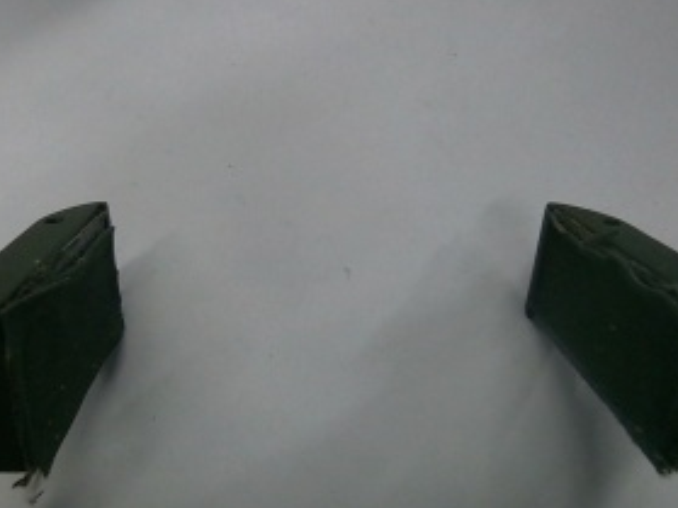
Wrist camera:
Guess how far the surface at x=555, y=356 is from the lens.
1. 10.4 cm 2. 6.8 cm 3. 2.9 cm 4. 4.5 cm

1.

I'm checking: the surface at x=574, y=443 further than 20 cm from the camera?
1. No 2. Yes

1.

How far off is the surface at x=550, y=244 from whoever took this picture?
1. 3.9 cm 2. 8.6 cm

2.

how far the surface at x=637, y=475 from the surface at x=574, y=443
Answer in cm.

1.1 cm.

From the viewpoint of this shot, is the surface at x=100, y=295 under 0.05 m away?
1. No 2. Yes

1.

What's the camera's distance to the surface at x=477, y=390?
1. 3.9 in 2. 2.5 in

1.

